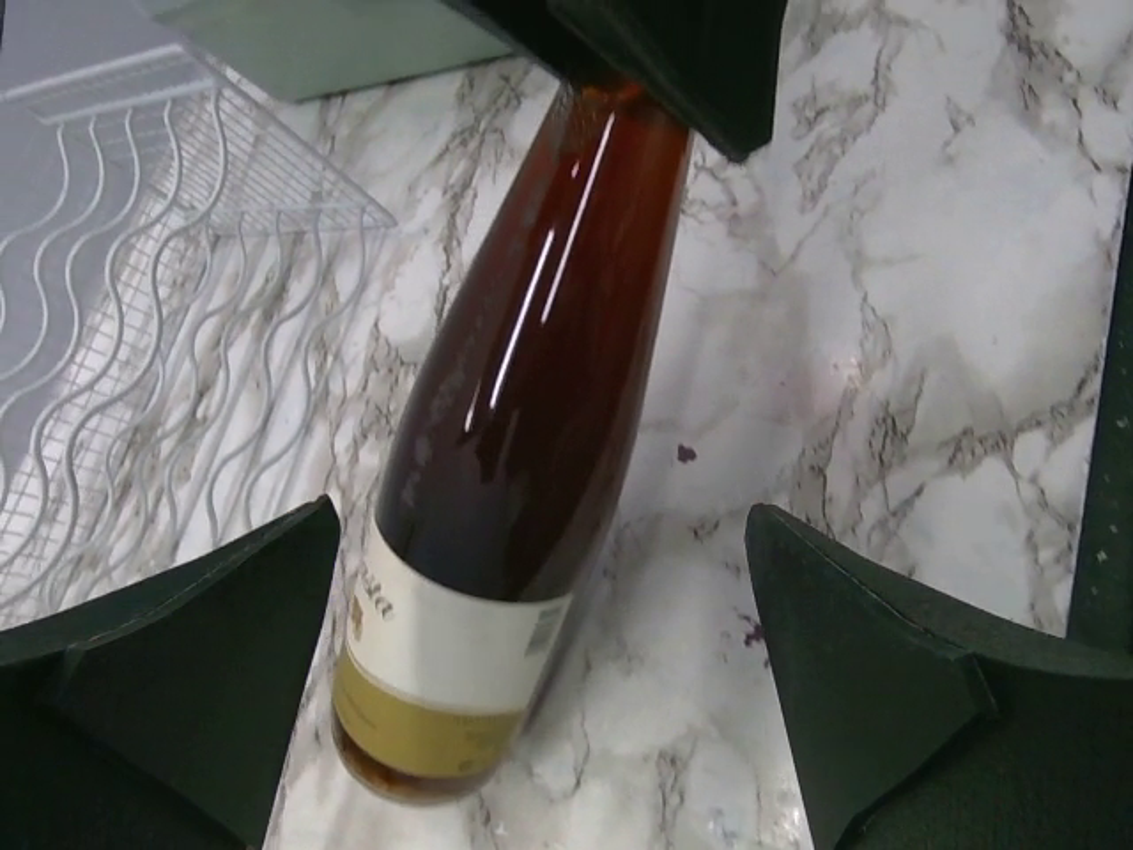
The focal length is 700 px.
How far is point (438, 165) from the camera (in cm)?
44.1
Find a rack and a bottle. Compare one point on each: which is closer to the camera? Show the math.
Rack: at (186, 275), depth: about 54.5 cm
Bottle: at (517, 429), depth: about 18.2 cm
Compare the depths: 18.2 < 54.5
Answer: bottle
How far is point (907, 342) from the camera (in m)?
0.269
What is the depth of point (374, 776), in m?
0.235
